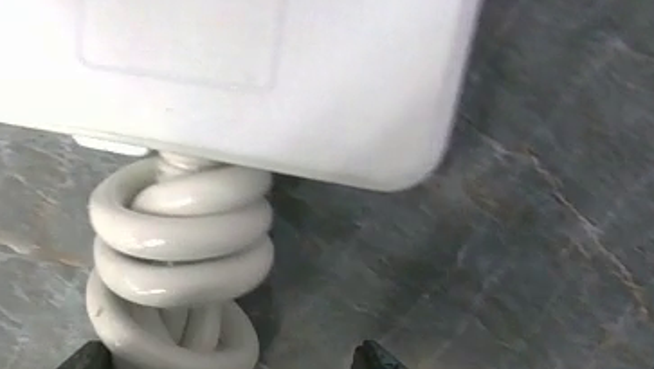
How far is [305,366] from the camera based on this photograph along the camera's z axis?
0.159m

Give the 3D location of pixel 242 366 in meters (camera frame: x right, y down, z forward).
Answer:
(-0.016, 0.034, 0.142)

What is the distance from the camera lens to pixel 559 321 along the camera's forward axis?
151 mm

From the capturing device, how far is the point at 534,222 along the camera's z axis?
0.478 feet

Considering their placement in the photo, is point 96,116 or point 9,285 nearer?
point 96,116

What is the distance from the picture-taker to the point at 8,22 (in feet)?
0.362

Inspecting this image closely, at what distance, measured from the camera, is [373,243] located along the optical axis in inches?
5.89

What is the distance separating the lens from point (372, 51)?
4.29 inches

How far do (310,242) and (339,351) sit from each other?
0.080 feet

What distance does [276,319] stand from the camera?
156 mm

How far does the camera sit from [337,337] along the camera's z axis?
15.6 centimetres

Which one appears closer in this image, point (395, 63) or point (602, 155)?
point (395, 63)

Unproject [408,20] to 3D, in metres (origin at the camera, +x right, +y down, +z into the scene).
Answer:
(0.010, -0.021, 0.108)

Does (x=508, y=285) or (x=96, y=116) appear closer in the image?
(x=96, y=116)

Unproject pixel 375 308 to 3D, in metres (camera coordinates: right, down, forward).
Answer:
(0.009, 0.025, 0.154)

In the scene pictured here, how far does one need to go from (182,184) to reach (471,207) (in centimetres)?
5.4

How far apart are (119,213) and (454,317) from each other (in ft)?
0.223

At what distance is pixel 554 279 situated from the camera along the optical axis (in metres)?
0.149

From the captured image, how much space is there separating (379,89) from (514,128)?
0.040 meters

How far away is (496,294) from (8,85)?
0.095 metres

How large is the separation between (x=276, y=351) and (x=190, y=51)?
0.239ft
